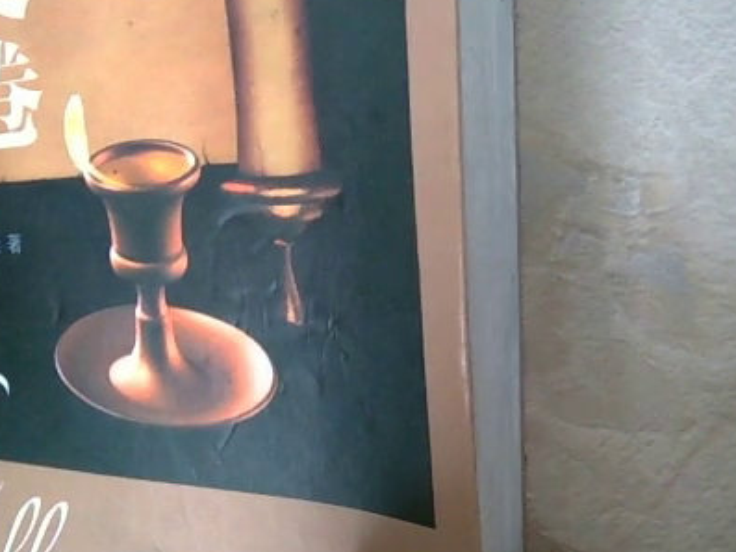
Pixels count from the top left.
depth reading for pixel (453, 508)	7.3 cm
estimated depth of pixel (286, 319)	8.2 cm
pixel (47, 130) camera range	9.7 cm
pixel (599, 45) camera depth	8.4 cm
